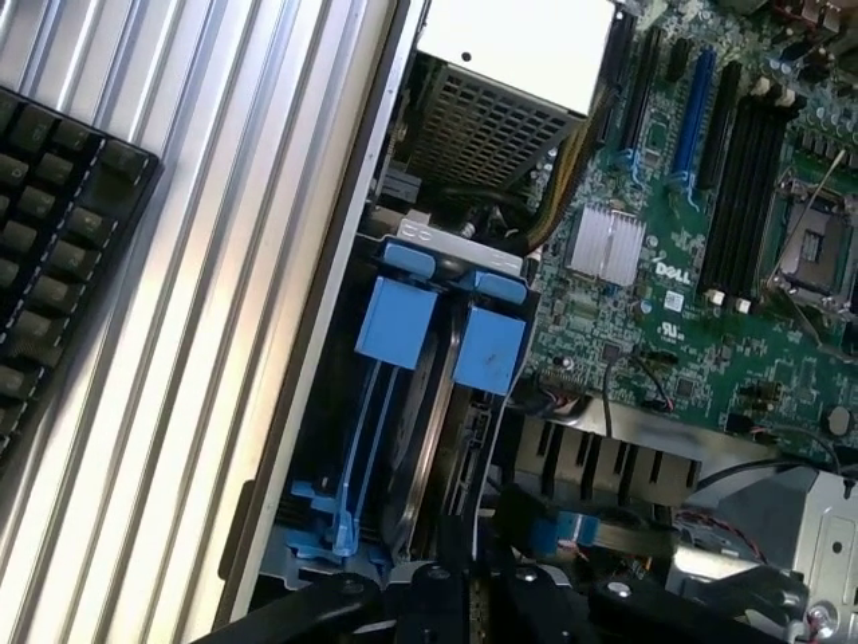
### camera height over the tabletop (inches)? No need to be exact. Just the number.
13

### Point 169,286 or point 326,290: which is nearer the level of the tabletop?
point 169,286

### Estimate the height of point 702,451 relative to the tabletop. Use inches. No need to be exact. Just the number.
1

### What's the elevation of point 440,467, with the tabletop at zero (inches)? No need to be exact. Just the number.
6

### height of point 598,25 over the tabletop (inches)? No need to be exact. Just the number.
7

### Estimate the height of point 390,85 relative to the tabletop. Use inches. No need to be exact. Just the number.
7

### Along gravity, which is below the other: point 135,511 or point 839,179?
point 135,511

